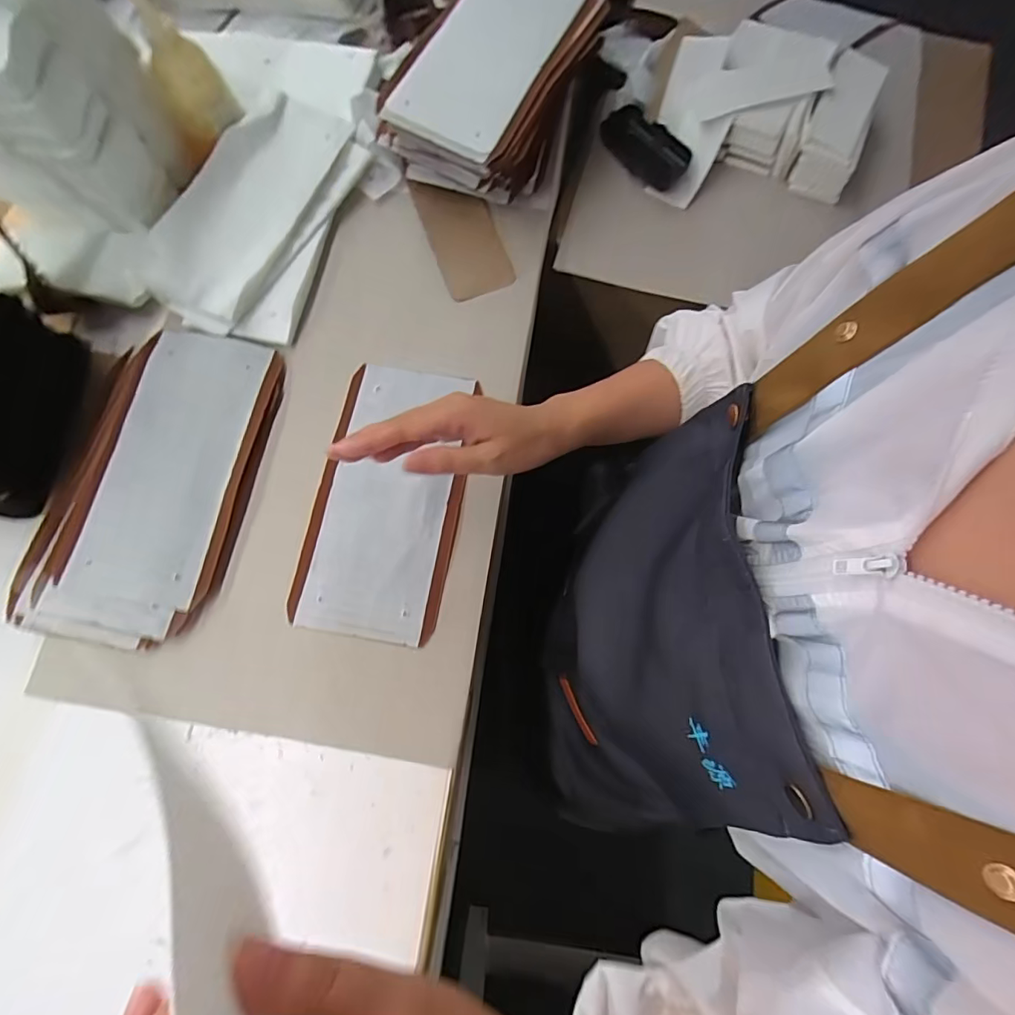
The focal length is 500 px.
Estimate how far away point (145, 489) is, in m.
0.436
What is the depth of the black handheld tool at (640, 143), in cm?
57.9
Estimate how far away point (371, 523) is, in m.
0.453
